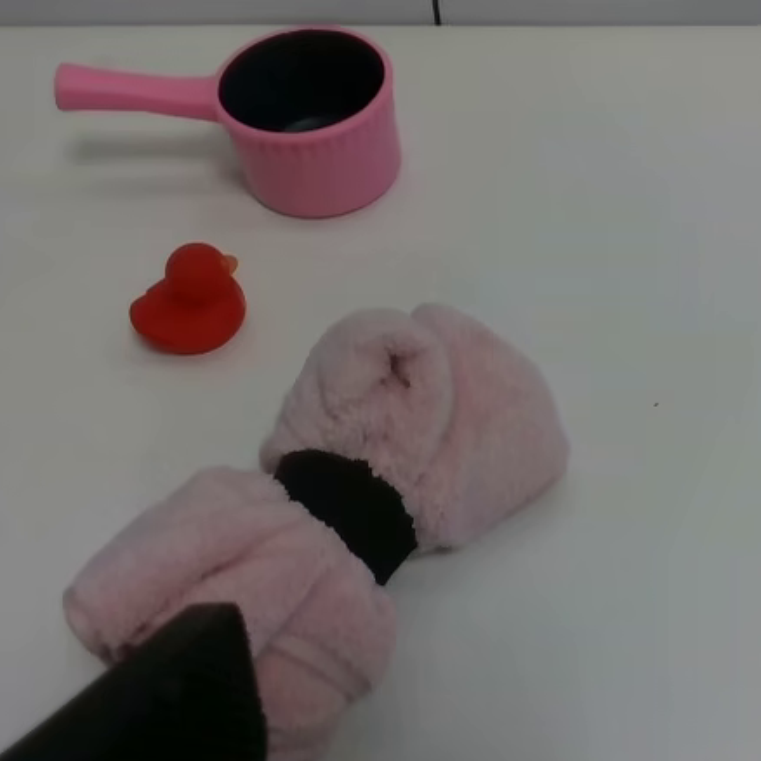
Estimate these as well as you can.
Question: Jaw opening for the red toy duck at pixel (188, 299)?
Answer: 2.1 inches

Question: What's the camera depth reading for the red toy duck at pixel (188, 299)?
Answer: 18.4 inches

